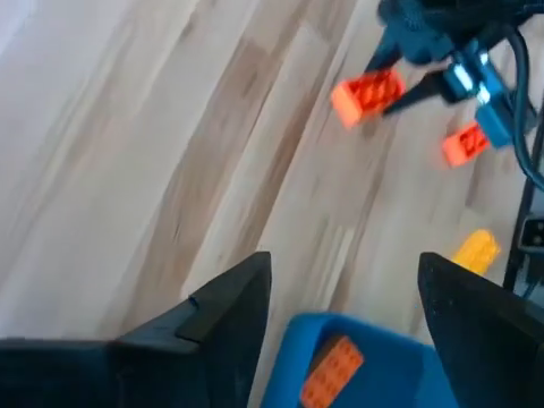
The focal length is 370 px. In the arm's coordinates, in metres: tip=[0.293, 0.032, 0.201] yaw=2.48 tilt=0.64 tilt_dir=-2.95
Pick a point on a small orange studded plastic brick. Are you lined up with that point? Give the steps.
Small orange studded plastic brick: at (336, 368)
Where the gripper would land if lowered straight down: (214, 258)
Offset right in the image ≈ 0.103 m
Offset up in the image ≈ -0.096 m
Image right, in the arm's axes = (cos(yaw), sin(yaw)) = (cos(2.48), sin(2.48)) = (-0.789, 0.614)
Image up, in the arm's axes = (-sin(yaw), cos(yaw)) = (-0.614, -0.789)
Move = offset right × image right + offset up × image up = 0.103 × (-0.789, 0.614) + (-0.096) × (-0.614, -0.789) = (-0.022, 0.139) m
Goal = tip + move = (0.293, 0.032) + (-0.022, 0.139) = (0.271, 0.171) m
Distance to move = √((-0.022)² + 0.139²) = 0.141 m
Lined up (within 0.02 m)? 0.141 ≥ 0.02, so no
